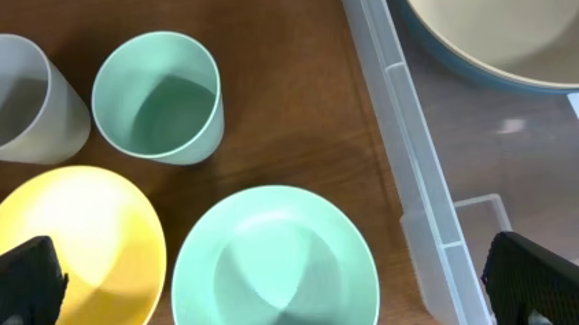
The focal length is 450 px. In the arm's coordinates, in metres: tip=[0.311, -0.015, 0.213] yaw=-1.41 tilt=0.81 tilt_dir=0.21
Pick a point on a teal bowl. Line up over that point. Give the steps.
Teal bowl: at (275, 273)
Where the gripper would land: (292, 263)
Offset right in the picture ≈ -0.011 m
Offset up in the picture ≈ -0.006 m
Picture right, in the arm's axes = (cos(yaw), sin(yaw)) = (cos(-1.41), sin(-1.41)) = (0.160, -0.987)
Picture up, in the arm's axes = (-sin(yaw), cos(yaw)) = (0.987, 0.160)
Move = offset right · picture right + offset up · picture up = -0.011 · (0.160, -0.987) + (-0.006) · (0.987, 0.160) = (-0.008, 0.010) m
Target = tip + move = (0.311, -0.015) + (-0.008, 0.010) = (0.303, -0.005) m
Length of the move = √((-0.008)² + 0.010²) = 0.013 m
Already lined up (within 0.02 m)? 0.013 < 0.02, so yes
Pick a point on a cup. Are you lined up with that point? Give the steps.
Cup: at (157, 98)
Where the gripper would land: (292, 263)
Offset right in the picture ≈ -0.100 m
Offset up in the picture ≈ 0.114 m
Picture right, in the arm's axes = (cos(yaw), sin(yaw)) = (cos(-1.41), sin(-1.41)) = (0.160, -0.987)
Picture up, in the arm's axes = (-sin(yaw), cos(yaw)) = (0.987, 0.160)
Move = offset right · picture right + offset up · picture up = -0.100 · (0.160, -0.987) + 0.114 · (0.987, 0.160) = (0.097, 0.117) m
Target = tip + move = (0.311, -0.015) + (0.097, 0.117) = (0.408, 0.102) m
Length of the move = √(0.097² + 0.117²) = 0.152 m
Lined up (within 0.02 m)? 0.152 ≥ 0.02, so no
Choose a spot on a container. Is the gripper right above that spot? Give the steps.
Container: at (556, 159)
Where the gripper would land: (292, 263)
Offset right in the picture ≈ 0.191 m
Offset up in the picture ≈ 0.072 m
Picture right, in the arm's axes = (cos(yaw), sin(yaw)) = (cos(-1.41), sin(-1.41)) = (0.160, -0.987)
Picture up, in the arm's axes = (-sin(yaw), cos(yaw)) = (0.987, 0.160)
Move = offset right · picture right + offset up · picture up = 0.191 · (0.160, -0.987) + 0.072 · (0.987, 0.160) = (0.102, -0.177) m
Target = tip + move = (0.311, -0.015) + (0.102, -0.177) = (0.413, -0.192) m
Length of the move = √(0.102² + (-0.177)²) = 0.204 m
Lined up (within 0.02 m)? 0.204 ≥ 0.02, so no
